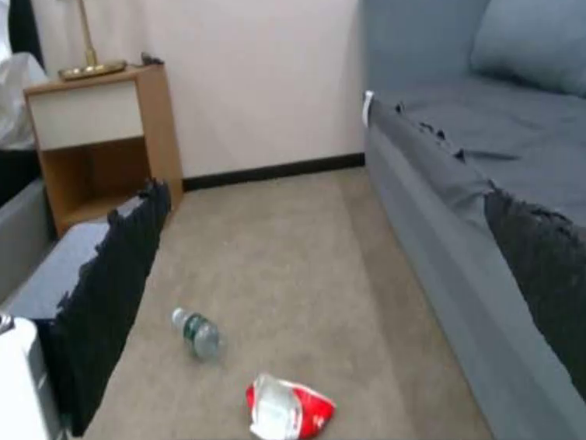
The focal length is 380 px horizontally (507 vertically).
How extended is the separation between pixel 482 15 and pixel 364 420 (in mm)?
1217

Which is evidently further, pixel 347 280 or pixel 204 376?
pixel 347 280

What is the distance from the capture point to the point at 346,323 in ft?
2.931

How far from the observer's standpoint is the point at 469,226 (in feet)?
1.866

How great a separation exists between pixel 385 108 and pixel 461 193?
1.777ft

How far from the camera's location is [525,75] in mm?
1073

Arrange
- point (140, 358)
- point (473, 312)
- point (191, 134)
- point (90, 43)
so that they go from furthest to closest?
1. point (191, 134)
2. point (90, 43)
3. point (140, 358)
4. point (473, 312)

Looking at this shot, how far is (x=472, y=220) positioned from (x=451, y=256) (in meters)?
0.112

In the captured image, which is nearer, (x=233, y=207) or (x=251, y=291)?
(x=251, y=291)

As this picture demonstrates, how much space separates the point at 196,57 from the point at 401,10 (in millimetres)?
839

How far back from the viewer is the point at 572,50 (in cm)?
88.8

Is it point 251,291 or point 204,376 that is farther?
point 251,291

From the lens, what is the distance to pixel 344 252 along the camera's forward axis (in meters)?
1.144

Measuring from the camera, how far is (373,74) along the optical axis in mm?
1442

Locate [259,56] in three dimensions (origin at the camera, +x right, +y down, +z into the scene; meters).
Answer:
(-0.139, -0.519, 1.572)

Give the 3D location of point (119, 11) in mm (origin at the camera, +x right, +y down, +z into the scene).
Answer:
(-712, -643, 1516)

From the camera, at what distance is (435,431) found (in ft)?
2.134

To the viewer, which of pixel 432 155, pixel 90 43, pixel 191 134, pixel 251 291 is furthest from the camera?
pixel 191 134

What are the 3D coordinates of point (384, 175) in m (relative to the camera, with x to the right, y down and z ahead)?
(0.278, -0.103, 1.145)

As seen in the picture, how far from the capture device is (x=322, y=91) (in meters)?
1.613

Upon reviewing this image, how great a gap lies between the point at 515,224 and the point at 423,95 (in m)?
1.081

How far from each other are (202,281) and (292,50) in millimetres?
851

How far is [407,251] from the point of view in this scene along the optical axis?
99.1 cm
